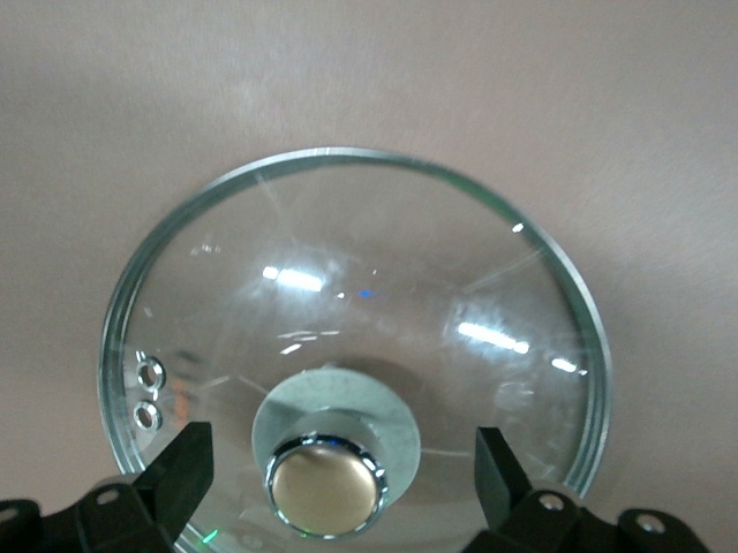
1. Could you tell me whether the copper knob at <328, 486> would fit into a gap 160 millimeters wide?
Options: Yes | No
Yes
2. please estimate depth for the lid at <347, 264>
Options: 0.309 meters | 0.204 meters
0.204 meters
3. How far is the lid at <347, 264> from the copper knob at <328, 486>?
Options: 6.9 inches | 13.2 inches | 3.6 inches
3.6 inches
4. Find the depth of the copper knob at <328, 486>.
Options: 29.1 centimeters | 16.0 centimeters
16.0 centimeters
